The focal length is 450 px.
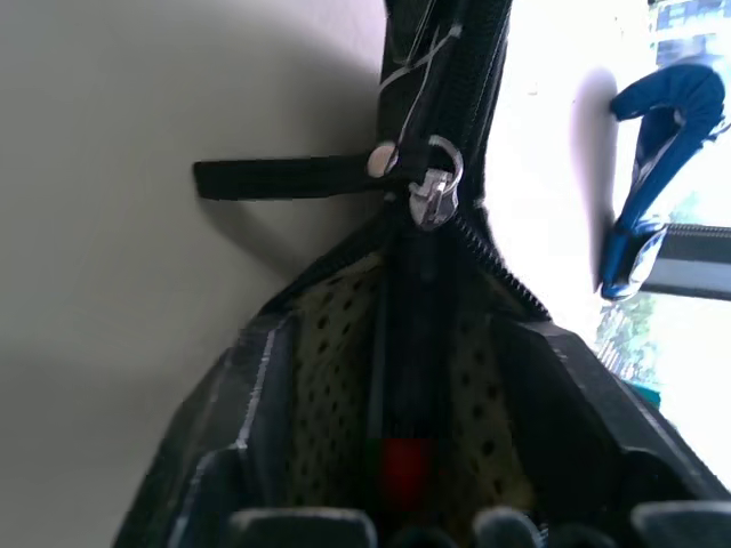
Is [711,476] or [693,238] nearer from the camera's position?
[711,476]

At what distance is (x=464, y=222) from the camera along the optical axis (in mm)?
87

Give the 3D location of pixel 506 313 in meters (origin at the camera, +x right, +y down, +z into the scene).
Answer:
(0.027, 0.007, 0.084)

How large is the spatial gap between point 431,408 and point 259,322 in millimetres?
45

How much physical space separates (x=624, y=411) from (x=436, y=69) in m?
0.064

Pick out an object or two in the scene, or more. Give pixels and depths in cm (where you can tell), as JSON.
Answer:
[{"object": "red marker", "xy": [404, 467]}, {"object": "zipper slider", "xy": [433, 194], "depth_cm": 8.2}]

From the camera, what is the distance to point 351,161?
0.326ft

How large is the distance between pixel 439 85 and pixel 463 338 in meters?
0.050

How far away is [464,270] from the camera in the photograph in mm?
89

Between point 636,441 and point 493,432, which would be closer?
point 636,441

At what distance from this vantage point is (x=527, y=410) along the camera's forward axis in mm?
74

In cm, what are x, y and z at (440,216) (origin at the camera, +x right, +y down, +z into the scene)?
(1.5, -1.1, 8.5)

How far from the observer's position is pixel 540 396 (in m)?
0.070

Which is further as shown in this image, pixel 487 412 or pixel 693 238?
pixel 693 238

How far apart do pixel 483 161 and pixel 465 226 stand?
0.013 metres

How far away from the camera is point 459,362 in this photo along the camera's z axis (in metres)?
0.095

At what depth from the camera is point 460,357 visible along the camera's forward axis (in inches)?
3.72

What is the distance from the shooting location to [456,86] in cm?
8.2
